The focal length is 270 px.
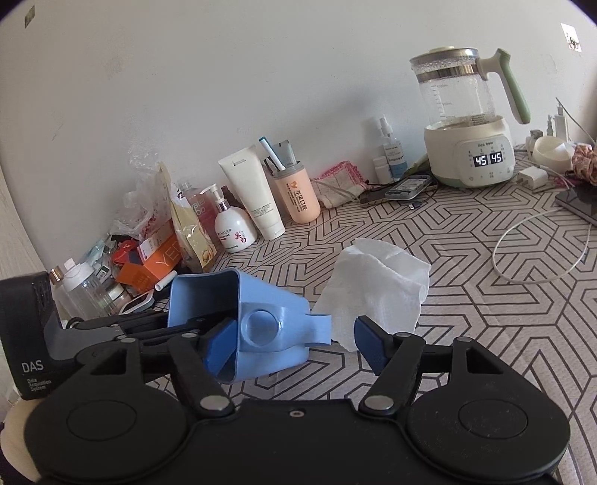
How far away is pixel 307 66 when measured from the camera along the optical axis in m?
0.481

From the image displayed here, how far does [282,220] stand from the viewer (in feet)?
1.943

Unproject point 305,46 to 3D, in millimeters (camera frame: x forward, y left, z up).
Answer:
(458, -18, 449)

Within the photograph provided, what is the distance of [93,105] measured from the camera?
53.6cm

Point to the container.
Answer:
(258, 321)

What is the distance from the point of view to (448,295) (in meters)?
0.233

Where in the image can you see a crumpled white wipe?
(381, 287)

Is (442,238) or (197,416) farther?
(442,238)

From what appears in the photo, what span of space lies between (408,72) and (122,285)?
0.823 metres

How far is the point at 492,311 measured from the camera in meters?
0.192

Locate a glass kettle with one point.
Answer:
[466,119]

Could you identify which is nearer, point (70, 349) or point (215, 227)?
point (70, 349)

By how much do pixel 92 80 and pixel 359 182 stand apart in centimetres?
79.3

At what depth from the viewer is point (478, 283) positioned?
22.6 cm

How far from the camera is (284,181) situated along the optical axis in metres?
0.497

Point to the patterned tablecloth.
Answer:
(466,261)

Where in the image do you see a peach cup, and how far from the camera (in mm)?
[299,198], 509 mm

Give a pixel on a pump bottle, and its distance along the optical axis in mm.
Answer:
(235, 231), 541 mm

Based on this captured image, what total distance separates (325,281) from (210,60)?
0.545m

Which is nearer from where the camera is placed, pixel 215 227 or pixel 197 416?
pixel 197 416

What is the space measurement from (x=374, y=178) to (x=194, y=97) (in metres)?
0.452

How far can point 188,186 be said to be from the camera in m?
0.599

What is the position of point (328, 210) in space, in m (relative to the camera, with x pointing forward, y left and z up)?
(0.557, -0.066, 0.101)
